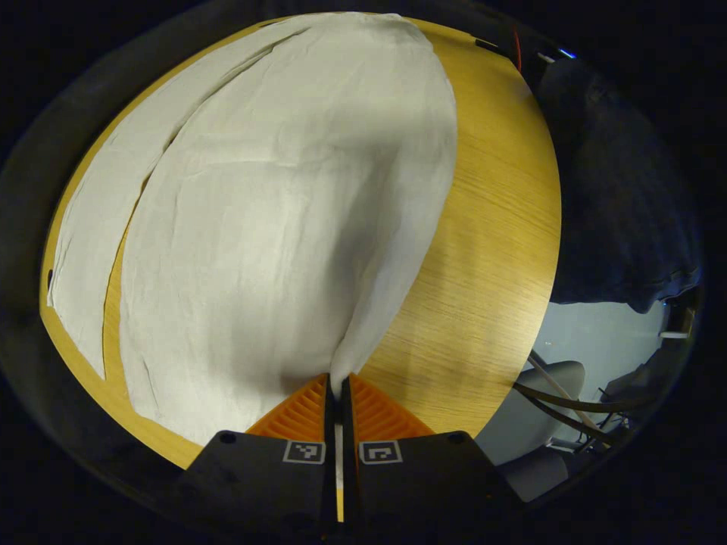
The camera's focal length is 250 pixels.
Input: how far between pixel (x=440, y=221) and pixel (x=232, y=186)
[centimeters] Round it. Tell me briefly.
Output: Measured in 3D, the distance from pixel (x=440, y=221) to pixel (x=232, y=186) is 14 centimeters.
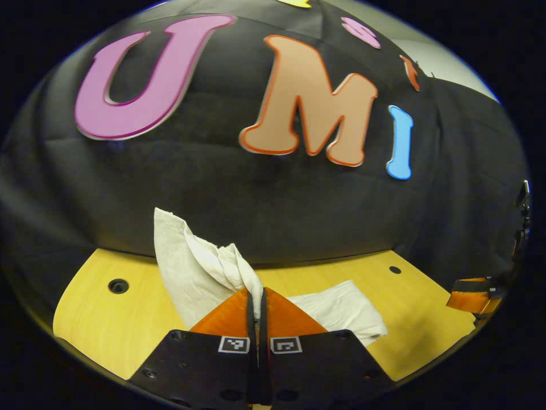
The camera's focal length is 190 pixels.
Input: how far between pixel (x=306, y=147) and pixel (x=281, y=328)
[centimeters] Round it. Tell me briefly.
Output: Measured in 3D, the distance from pixel (x=306, y=147) to pixel (x=281, y=328) is 32 centimeters.
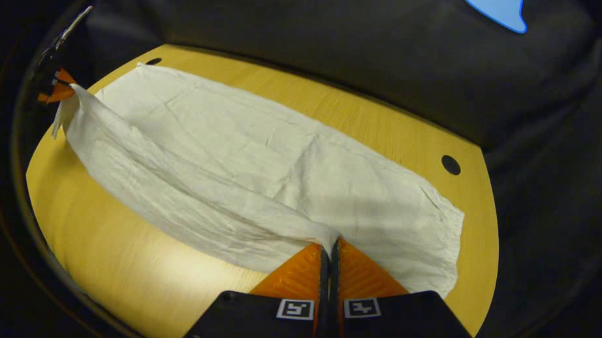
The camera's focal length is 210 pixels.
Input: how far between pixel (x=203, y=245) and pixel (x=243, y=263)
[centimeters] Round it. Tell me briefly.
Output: Measured in 3D, the distance from pixel (x=203, y=245) to pixel (x=243, y=263) is 5 centimeters.
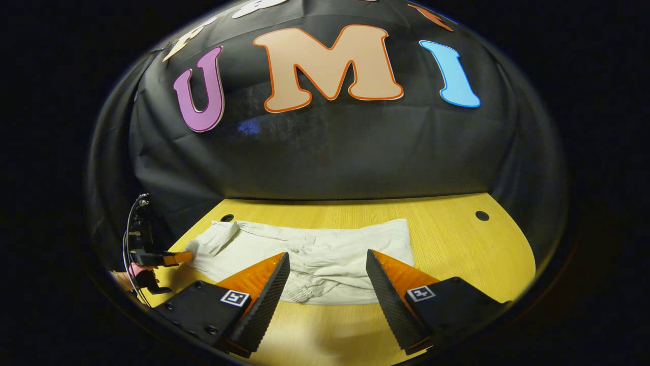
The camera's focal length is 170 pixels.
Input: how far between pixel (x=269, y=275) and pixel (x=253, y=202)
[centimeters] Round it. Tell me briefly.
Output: Measured in 3D, the distance from pixel (x=269, y=275) to pixel (x=253, y=202) is 53 centimeters.
